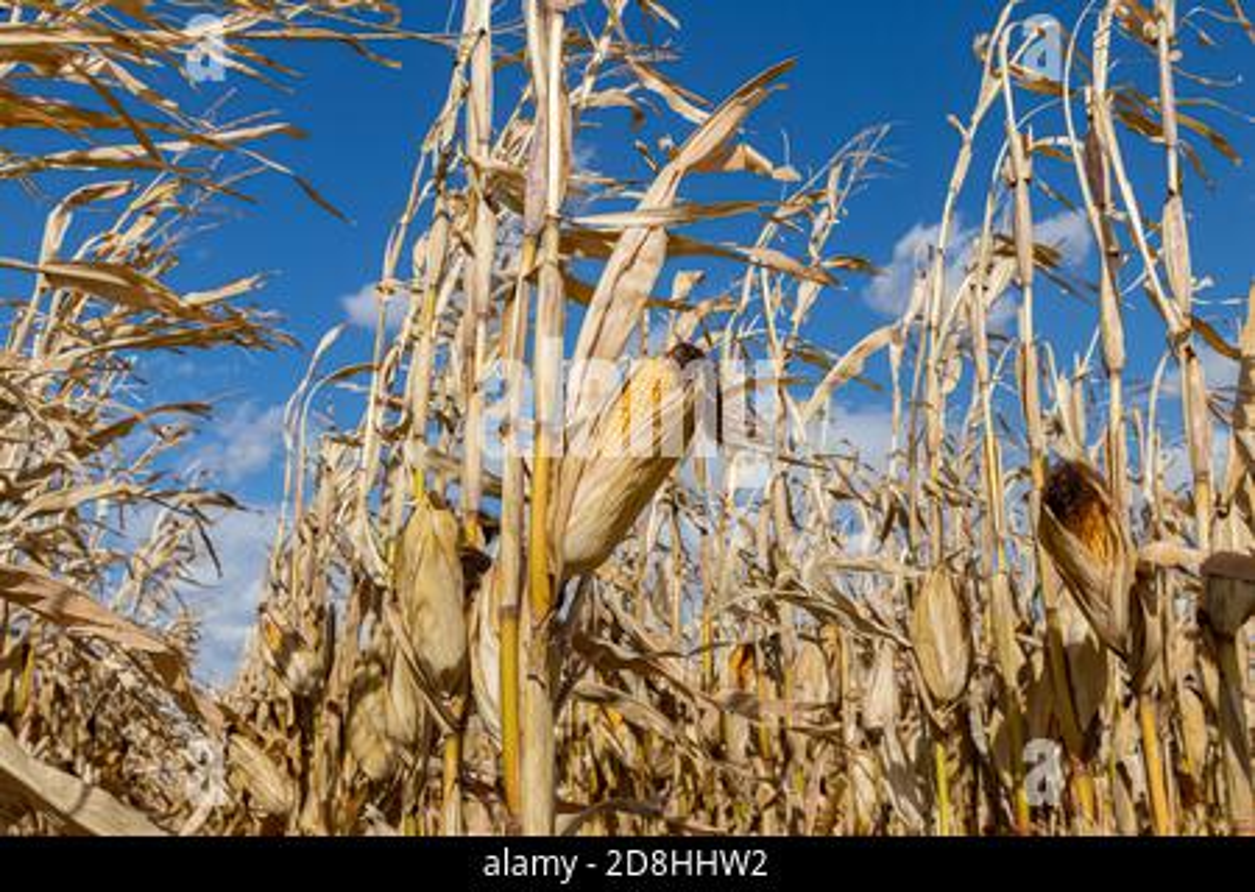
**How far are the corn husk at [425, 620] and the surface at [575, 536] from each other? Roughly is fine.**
0.3 meters

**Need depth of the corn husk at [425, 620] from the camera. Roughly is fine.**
1.6 meters

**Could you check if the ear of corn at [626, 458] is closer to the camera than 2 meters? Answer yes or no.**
Yes

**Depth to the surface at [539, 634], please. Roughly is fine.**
1.4 meters

